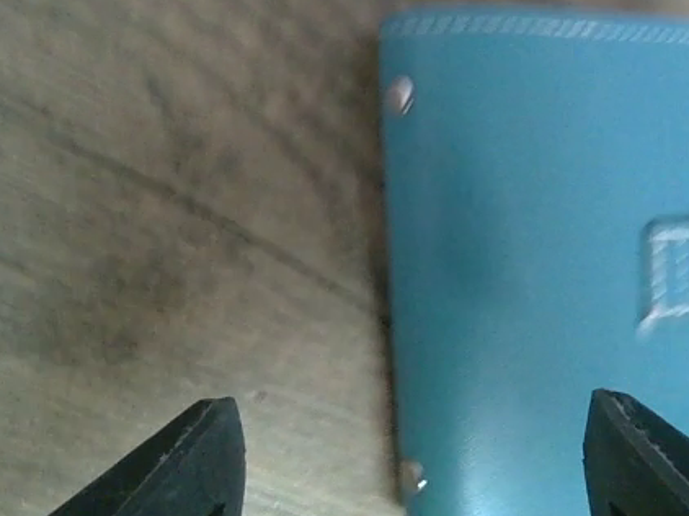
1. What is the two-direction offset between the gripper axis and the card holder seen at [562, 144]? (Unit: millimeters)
right by 28 millimeters / up by 30 millimeters
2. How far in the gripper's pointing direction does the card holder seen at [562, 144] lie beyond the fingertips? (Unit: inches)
1.7 inches
